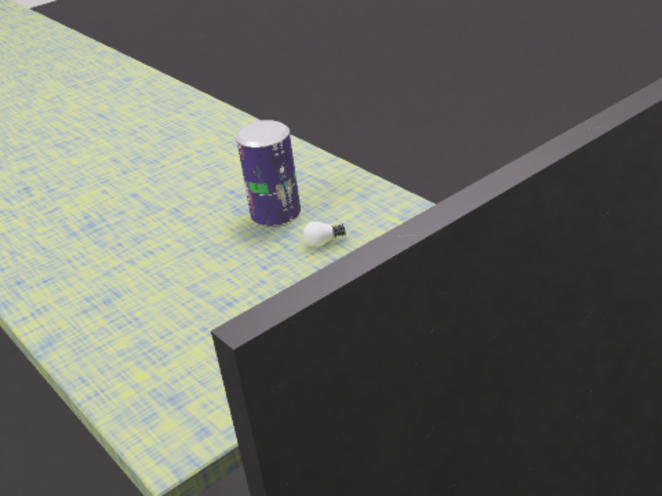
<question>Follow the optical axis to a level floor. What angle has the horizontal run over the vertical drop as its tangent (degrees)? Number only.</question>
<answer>56</answer>
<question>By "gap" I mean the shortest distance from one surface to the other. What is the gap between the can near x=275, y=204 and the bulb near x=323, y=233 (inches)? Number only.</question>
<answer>1.9</answer>
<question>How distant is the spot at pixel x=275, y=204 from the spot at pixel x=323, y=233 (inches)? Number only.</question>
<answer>3.3</answer>
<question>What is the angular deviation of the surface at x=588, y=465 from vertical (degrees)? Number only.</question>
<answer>0</answer>
